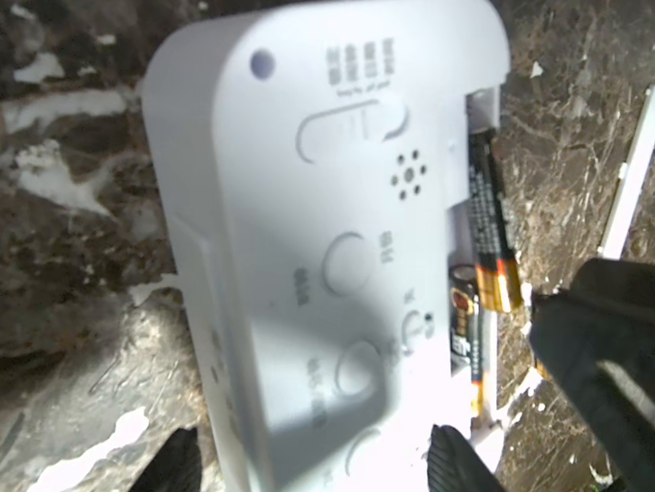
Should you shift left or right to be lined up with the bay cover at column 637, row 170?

right

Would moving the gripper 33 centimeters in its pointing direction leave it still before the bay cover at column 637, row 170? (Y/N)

N

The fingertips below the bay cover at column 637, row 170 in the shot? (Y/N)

Y

